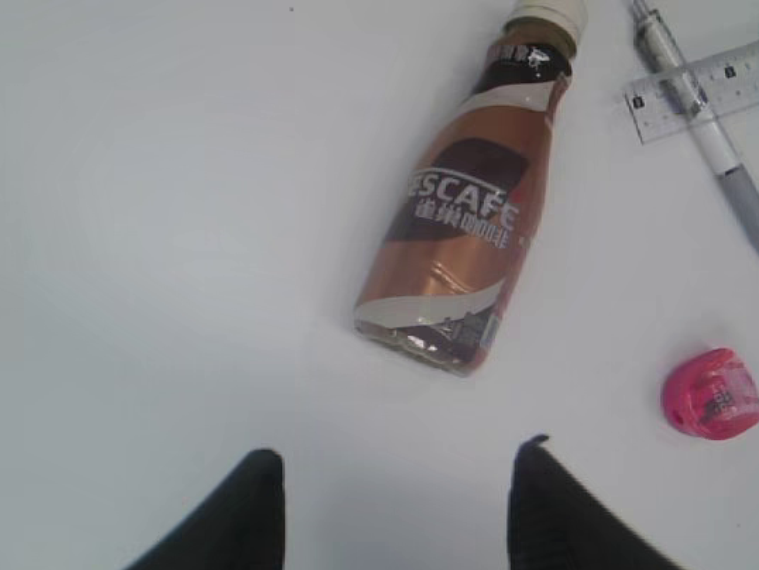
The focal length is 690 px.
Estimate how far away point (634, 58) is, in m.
0.337
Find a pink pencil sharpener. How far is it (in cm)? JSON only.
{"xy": [713, 401], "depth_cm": 31.8}
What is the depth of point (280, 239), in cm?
30.8
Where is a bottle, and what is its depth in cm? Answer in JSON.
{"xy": [449, 260], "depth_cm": 26.0}
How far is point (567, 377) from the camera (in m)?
0.325
